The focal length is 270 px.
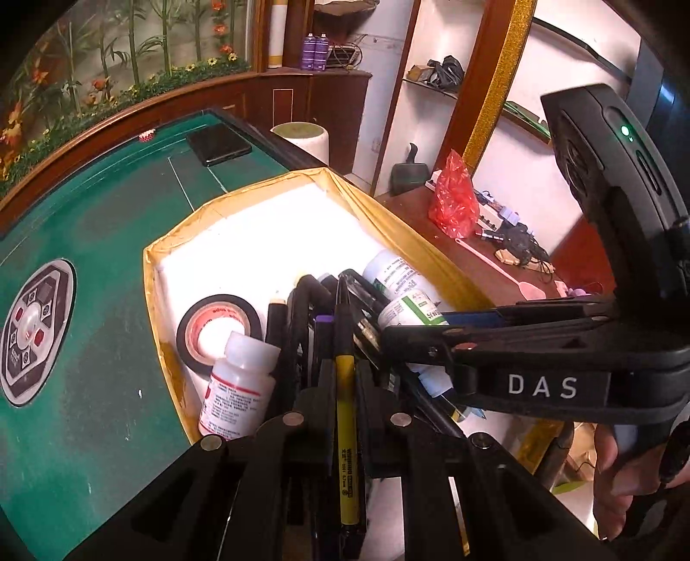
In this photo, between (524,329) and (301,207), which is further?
(301,207)

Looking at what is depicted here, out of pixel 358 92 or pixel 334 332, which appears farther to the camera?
pixel 358 92

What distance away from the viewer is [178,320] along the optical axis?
0.570ft

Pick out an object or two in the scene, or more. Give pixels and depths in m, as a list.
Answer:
- yellow pen (345, 414): 0.103 m

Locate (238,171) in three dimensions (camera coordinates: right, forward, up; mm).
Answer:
(-133, 299, 164)

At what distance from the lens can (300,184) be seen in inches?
9.00

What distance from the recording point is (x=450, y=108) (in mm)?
874

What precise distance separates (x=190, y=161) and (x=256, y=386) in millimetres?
363

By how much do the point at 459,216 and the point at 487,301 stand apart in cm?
83.0

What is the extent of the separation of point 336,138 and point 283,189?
141.8 cm

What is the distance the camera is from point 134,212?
243 millimetres

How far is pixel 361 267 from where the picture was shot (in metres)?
0.221

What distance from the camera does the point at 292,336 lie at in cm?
15.6

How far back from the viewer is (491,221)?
0.927 m

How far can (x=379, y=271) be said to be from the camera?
0.604 ft

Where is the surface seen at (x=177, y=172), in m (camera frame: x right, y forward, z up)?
(-0.234, 0.294, 0.179)

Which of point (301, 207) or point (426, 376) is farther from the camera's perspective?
point (301, 207)

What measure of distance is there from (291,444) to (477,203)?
42.01 inches
